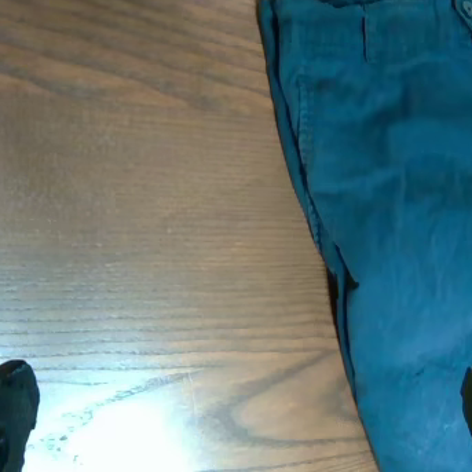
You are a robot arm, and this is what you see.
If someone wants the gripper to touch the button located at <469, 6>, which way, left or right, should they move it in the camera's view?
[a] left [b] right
b

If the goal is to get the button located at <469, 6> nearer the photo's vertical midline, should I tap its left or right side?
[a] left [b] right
b

